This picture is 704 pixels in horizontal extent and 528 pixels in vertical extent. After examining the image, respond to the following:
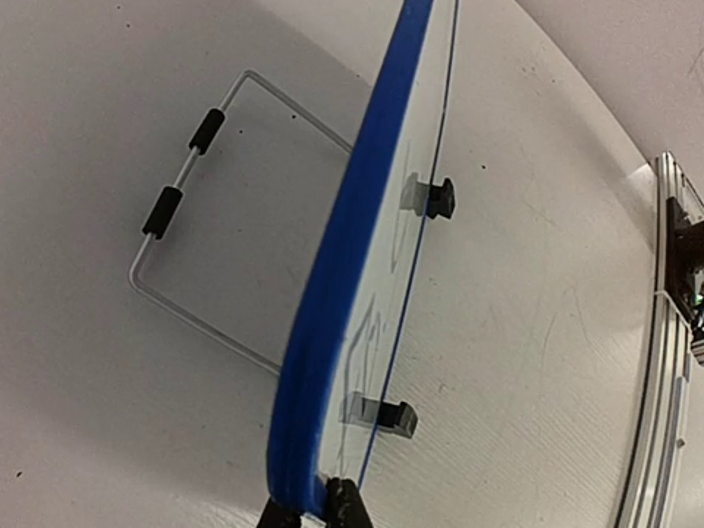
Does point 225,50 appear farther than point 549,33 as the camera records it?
No

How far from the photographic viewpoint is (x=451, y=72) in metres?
0.447

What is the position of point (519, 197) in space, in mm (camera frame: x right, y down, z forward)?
(153, -59, 435)

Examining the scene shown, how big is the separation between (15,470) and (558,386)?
14.88 inches

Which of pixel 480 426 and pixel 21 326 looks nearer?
pixel 21 326

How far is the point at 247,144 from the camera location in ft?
0.965

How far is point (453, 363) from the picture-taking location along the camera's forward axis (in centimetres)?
32.6

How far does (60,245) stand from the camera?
21.4 cm

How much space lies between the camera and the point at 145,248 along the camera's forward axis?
23.9 centimetres

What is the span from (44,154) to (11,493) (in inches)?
6.65

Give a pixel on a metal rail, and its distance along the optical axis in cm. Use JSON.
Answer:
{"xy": [654, 385], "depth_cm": 46.1}

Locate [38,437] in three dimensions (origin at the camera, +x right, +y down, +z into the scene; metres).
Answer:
(-0.137, 0.079, 0.182)

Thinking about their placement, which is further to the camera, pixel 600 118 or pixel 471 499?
pixel 600 118

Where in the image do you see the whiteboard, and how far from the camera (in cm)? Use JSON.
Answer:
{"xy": [371, 232], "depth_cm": 6.4}

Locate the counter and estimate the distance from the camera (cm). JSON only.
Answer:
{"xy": [37, 122], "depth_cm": 22.5}

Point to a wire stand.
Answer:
[163, 210]

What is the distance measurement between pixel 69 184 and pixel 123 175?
30mm

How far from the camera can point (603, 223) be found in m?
0.519

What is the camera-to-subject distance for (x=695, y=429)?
49.9 cm

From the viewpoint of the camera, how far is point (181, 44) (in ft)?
0.958

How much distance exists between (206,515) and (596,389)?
0.353 m
